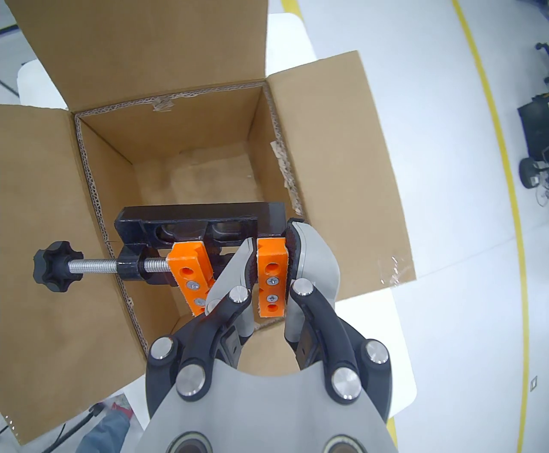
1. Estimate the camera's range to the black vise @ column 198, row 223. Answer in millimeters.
121 millimeters.
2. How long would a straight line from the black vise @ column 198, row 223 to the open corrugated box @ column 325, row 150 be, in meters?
0.201 meters.
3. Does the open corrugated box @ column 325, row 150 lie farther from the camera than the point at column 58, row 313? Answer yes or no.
Yes.
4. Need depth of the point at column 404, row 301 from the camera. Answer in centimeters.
122.5 centimeters.
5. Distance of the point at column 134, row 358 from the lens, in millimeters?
224 millimeters.
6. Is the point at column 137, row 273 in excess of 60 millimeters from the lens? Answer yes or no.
Yes.
